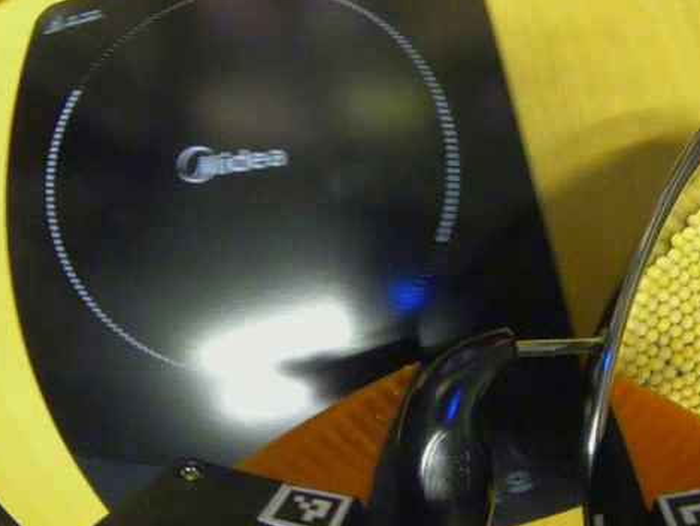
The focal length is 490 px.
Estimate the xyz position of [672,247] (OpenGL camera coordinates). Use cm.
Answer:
(12.1, 0.3, -15.2)

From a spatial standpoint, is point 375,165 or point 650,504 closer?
point 650,504

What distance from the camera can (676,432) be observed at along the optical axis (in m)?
0.085

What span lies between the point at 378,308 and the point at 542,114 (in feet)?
0.372

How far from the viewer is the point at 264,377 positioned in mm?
171

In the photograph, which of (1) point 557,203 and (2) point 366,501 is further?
(1) point 557,203

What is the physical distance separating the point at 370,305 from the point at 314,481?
9.0cm

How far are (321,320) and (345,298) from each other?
0.013 m

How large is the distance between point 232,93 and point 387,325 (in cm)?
11.7

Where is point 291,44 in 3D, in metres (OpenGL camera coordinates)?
(-0.030, 0.099, -0.178)

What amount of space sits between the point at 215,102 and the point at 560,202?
148 mm

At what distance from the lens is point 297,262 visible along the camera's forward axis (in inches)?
6.84

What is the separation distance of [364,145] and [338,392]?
0.338 feet

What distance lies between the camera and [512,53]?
0.181 meters

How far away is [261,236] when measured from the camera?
17.5 cm

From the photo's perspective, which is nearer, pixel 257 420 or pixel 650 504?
pixel 650 504

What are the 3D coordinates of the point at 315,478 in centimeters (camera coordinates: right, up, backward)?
(-1.1, -5.1, -9.1)

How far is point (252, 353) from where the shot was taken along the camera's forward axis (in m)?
0.173

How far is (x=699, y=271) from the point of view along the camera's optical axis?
14.7cm

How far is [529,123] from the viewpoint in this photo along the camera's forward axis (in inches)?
7.01

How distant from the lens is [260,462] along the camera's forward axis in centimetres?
9.6
